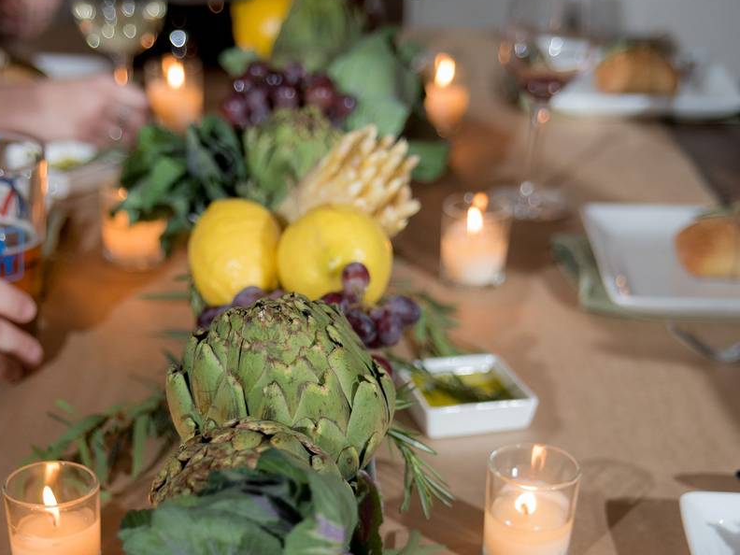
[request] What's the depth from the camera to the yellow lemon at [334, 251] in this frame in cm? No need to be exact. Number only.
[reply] 90
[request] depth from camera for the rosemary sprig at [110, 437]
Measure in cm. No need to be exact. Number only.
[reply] 89
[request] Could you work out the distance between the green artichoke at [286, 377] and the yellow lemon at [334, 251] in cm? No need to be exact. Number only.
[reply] 20
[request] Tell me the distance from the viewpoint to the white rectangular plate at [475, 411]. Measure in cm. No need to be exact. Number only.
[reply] 89
